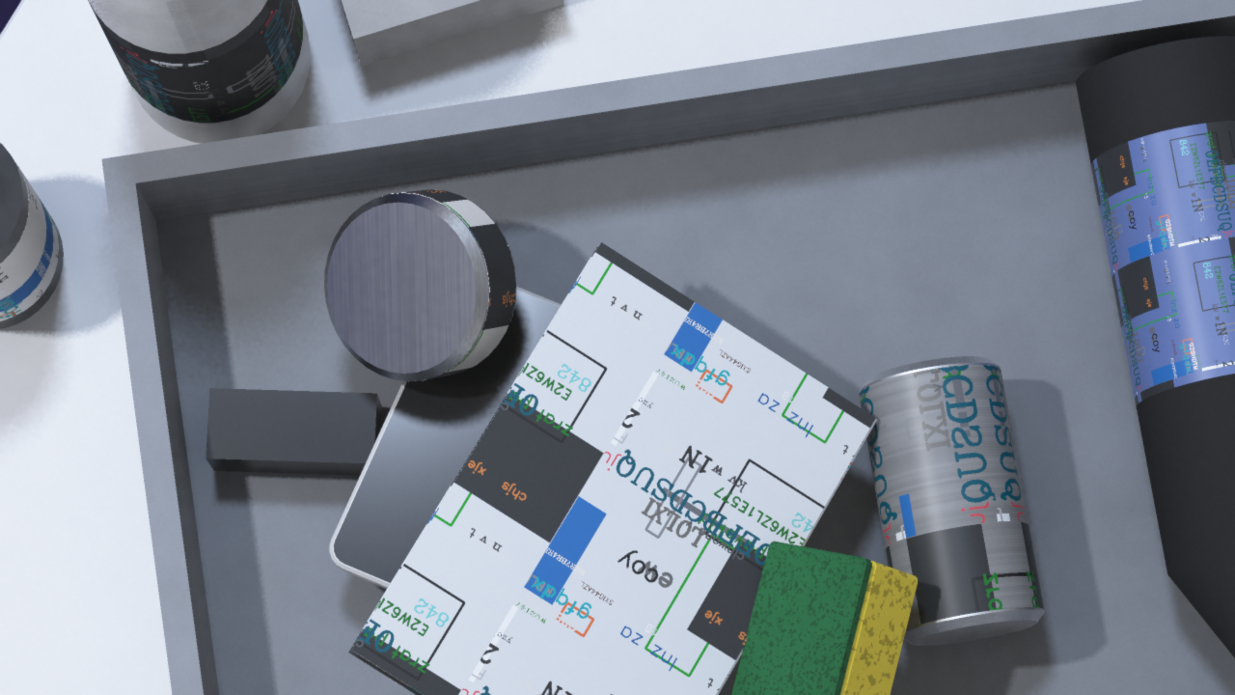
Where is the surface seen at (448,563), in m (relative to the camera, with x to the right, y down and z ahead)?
(-0.074, 0.094, 1.645)

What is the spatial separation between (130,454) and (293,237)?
0.13 m

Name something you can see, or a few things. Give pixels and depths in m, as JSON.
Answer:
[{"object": "block", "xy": [291, 430], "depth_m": 1.725}]

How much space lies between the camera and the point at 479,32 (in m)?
1.80

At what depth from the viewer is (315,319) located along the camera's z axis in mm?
1769

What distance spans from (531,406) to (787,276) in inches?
6.65

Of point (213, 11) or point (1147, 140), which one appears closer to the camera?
point (213, 11)

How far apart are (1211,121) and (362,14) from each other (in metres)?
0.40

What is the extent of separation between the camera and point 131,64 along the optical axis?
1685 millimetres

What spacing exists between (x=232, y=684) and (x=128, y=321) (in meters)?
0.18

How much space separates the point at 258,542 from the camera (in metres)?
1.75

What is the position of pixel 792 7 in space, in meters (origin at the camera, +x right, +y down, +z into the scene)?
(0.084, -0.163, 1.802)

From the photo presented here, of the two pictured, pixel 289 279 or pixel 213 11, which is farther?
pixel 289 279

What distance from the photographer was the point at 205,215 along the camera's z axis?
1.78m

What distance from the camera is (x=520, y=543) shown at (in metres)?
1.65

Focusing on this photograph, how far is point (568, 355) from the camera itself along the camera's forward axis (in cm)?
167.6

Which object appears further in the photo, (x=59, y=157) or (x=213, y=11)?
(x=59, y=157)

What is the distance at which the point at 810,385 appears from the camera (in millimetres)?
1698
